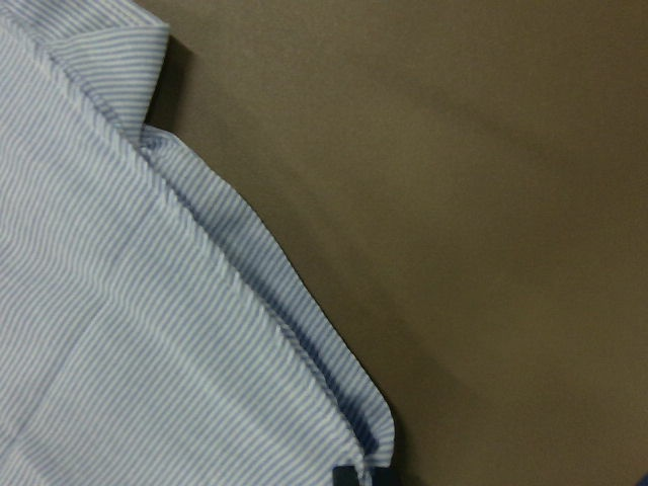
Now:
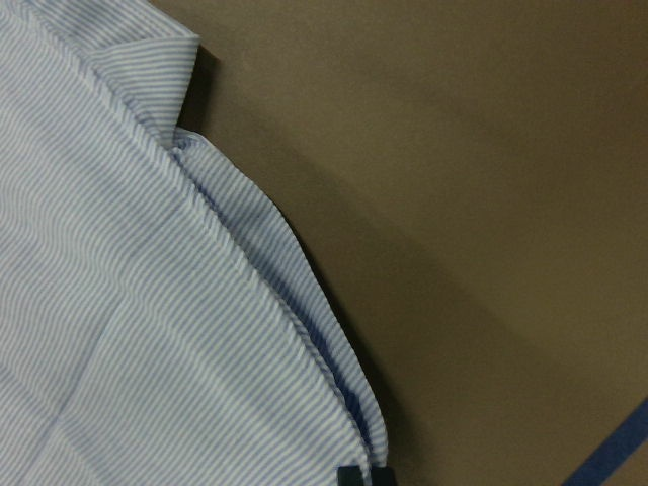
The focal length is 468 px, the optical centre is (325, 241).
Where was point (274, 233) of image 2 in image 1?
[255, 240]
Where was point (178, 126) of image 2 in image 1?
[147, 123]
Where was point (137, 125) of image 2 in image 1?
[99, 124]
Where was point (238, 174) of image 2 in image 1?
[214, 177]
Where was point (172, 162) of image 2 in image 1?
[139, 165]
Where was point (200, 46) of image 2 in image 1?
[172, 36]
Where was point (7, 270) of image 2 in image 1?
out of view
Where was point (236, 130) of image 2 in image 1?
[212, 130]
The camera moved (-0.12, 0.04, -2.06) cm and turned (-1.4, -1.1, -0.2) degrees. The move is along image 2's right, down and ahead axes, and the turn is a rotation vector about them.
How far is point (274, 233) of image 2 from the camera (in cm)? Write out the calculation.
Same point in image 1: (255, 240)
Lens distortion: small
With the camera's turn undone = (255, 240) rotated by (1.4, 1.1, 0.2) degrees = (264, 228)
Disparity in x = 264 - 274 = -10 px
Pixels from centre = 264 - 325 = -61 px
Depth = (focal length * move right - pixels from centre * move ahead) / disparity = (468 * (-0.12) - (-61) * (-2.06)) / (-10) = (-56.16 - 125.66) / (-10) = -181.82 / (-10) = 18.2 cm
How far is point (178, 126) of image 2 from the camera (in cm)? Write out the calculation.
Same point in image 1: (147, 123)
Lens distortion: small
With the camera's turn undone = (147, 123) rotated by (1.4, 1.1, 0.2) degrees = (157, 111)
Disparity in x = 157 - 178 = -21 px
Pixels from centre = 157 - 325 = -168 px
Depth = (focal length * move right - pixels from centre * move ahead) / disparity = (468 * (-0.12) - (-168) * (-2.06)) / (-21) = (-56.16 - 346.08) / (-21) = -402.24 / (-21) = 19.2 cm
